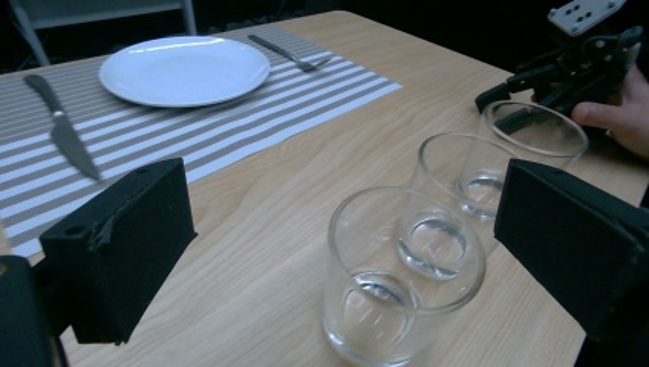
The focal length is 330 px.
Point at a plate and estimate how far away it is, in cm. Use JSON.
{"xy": [187, 71], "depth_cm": 43.9}
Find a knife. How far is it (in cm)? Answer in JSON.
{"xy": [63, 135], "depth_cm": 32.3}
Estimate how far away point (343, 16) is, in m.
0.706
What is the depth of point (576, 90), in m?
0.348
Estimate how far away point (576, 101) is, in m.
0.346
